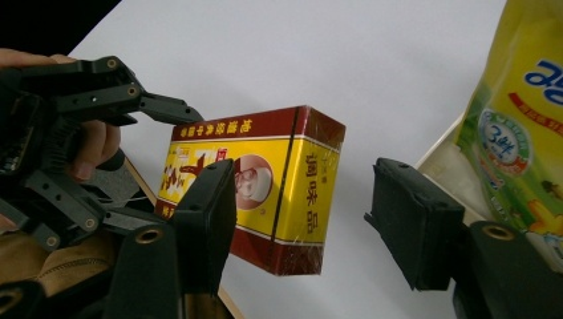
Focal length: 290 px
* **larger camera distance point column 173, row 196 or point column 349, row 92:** point column 349, row 92
* **larger camera distance point column 538, row 106 or point column 227, row 301:** point column 227, row 301
* **larger camera distance point column 409, row 44 or point column 49, row 164:** point column 409, row 44
* **point column 60, row 262 camera depth:** 290 mm
* **point column 349, row 92–point column 173, row 196 distance:** 219 mm
